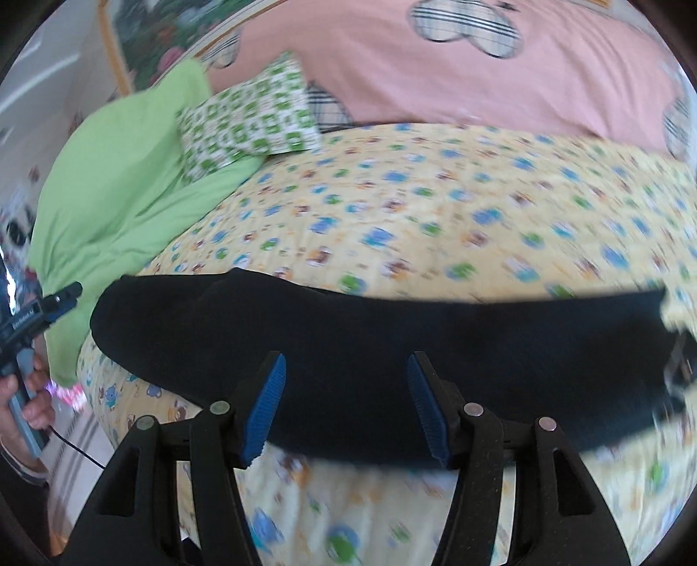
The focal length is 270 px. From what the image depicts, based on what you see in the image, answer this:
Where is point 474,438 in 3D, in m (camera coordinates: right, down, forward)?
(0.036, 0.042, 0.060)

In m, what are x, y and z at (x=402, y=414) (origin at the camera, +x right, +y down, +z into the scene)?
(0.032, 0.073, 0.140)

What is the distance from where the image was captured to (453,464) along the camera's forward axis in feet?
0.199

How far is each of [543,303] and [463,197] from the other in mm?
184

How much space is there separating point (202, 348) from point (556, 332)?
0.937 ft

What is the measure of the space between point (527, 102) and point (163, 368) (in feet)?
2.217

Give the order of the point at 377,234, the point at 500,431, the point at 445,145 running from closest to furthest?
1. the point at 500,431
2. the point at 377,234
3. the point at 445,145

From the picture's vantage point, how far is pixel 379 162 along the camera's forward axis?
0.399m

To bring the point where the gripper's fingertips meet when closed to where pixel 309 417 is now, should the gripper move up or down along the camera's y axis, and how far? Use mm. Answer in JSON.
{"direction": "down", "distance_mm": 47}

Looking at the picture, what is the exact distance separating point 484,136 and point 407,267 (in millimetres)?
316

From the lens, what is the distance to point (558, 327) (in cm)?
13.9

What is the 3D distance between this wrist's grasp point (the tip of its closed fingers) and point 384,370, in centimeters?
4.5

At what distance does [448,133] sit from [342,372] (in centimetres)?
43.9

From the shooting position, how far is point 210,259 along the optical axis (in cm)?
36.1

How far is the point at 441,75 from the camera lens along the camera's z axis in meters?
0.351

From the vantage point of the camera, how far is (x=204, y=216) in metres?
0.484

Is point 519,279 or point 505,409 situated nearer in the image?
point 505,409

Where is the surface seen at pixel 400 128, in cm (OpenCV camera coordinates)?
(10.4, -30.1, 43.7)

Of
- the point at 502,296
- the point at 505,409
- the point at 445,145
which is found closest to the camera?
the point at 505,409

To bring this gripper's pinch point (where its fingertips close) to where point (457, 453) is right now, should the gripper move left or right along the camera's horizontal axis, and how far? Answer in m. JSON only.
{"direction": "right", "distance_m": 0.030}

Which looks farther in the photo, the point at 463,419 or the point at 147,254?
the point at 147,254

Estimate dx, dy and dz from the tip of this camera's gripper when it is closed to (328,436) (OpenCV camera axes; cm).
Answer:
(-1.2, 5.5, 1.8)

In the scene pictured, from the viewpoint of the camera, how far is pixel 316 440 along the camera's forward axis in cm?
14.8

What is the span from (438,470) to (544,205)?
0.286 meters

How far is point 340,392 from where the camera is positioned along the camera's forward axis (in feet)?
0.533

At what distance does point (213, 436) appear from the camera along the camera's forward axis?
6.1 centimetres
